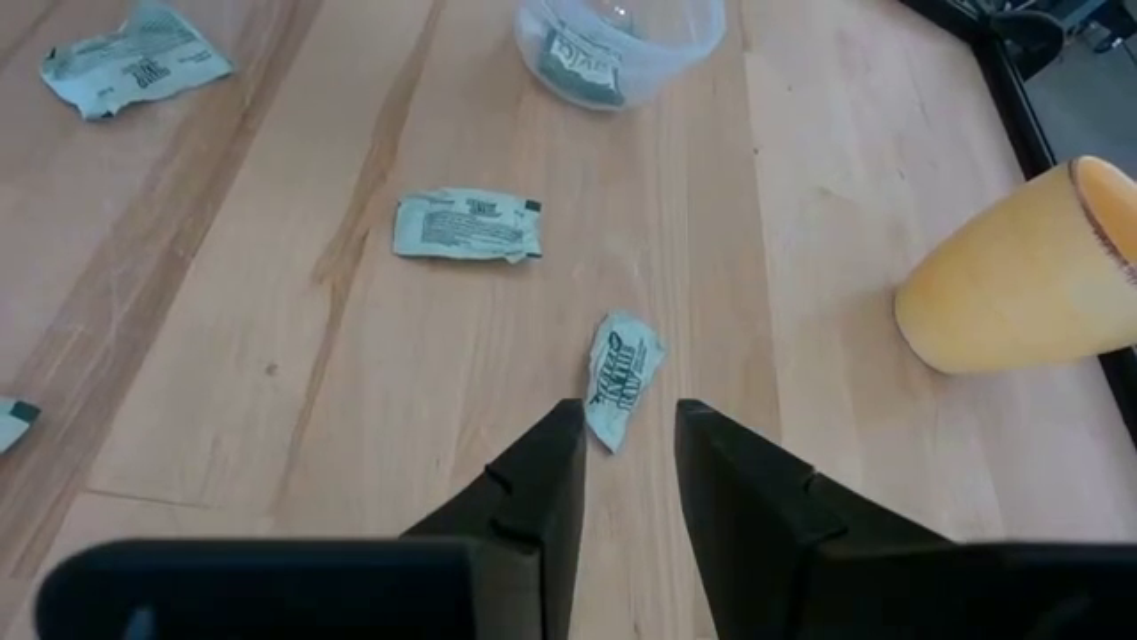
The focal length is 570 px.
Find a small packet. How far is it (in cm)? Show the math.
Pixel: (629, 352)
Opposite edges: (589, 367), (642, 393)
Size in pixels = sqrt((642 - 589)^2 + (393 - 367)^2) = 59 px
True size ≈ 2.4 cm
Distance = focal length * true size / size in pixels = 570 * 2.4 / 59 = 23.2 cm
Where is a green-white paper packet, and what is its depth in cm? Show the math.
Pixel: (151, 61)
Opposite edges: (53, 90), (198, 32)
Size in pixels = sqrt((198 - 53)^2 + (90 - 32)^2) = 156 px
True size ≈ 5.1 cm
Distance = focal length * true size / size in pixels = 570 * 5.1 / 156 = 18.6 cm
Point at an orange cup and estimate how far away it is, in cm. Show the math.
Pixel: (1017, 299)
Opposite edges: (1008, 197), (1030, 363)
Size in pixels = sqrt((1030 - 1008)^2 + (363 - 197)^2) = 167 px
True size ≈ 8.1 cm
Distance = focal length * true size / size in pixels = 570 * 8.1 / 167 = 27.6 cm
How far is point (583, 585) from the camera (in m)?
0.188
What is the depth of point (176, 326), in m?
0.170
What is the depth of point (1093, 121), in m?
3.681
